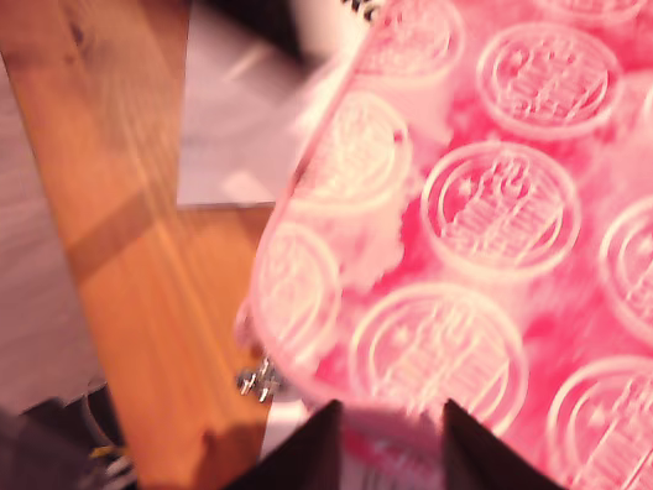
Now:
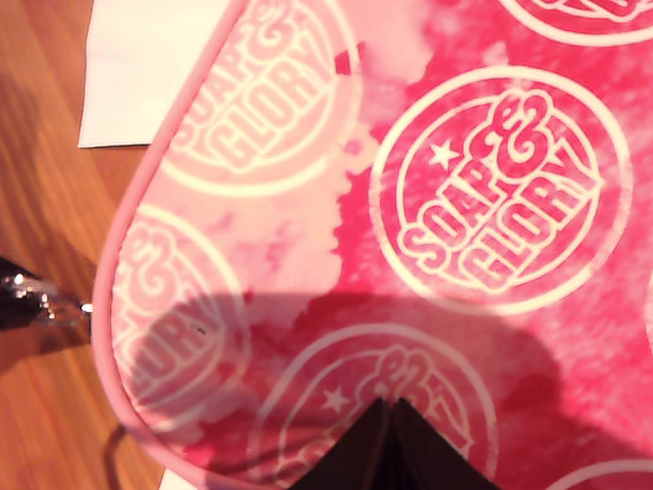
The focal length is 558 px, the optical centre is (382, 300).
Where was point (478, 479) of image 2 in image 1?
on the gripper
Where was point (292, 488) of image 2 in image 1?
on the gripper
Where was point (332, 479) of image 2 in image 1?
on the gripper
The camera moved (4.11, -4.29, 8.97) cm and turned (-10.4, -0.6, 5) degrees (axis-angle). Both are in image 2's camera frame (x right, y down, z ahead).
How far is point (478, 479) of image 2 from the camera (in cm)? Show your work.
Match in image 1: it moves with the camera, so can't triangulate
Depth by eye ≈ 9.2 cm
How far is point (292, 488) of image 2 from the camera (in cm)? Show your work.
Match in image 1: it moves with the camera, so can't triangulate
Depth by eye ≈ 9.0 cm
